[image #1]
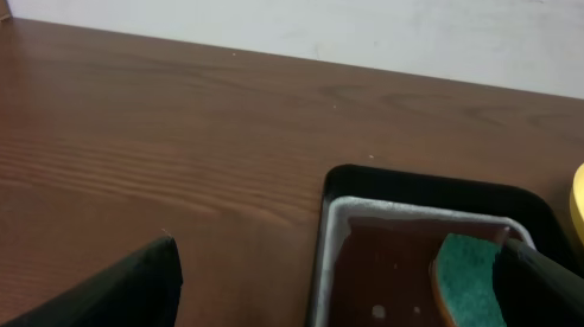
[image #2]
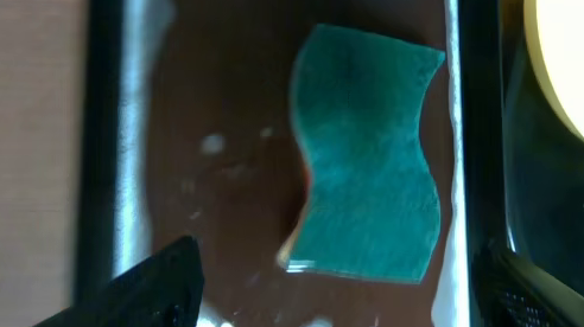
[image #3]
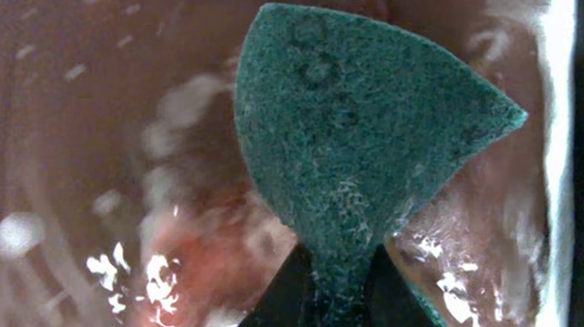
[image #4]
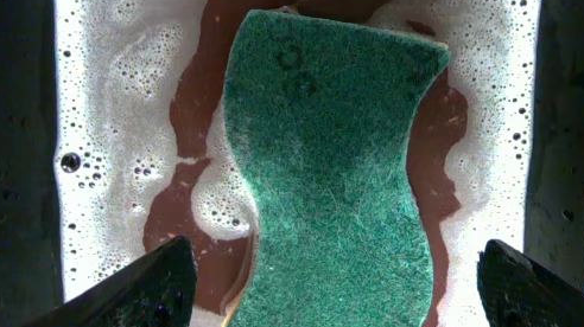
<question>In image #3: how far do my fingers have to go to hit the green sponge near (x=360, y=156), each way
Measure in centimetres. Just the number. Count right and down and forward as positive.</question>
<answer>(+0.5, -3.1, -0.2)</answer>
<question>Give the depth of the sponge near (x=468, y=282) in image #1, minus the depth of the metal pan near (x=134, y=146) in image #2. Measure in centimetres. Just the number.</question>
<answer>8.1</answer>
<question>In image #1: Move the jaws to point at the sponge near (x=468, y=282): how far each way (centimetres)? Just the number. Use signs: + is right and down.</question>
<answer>(+9.1, +14.6)</answer>
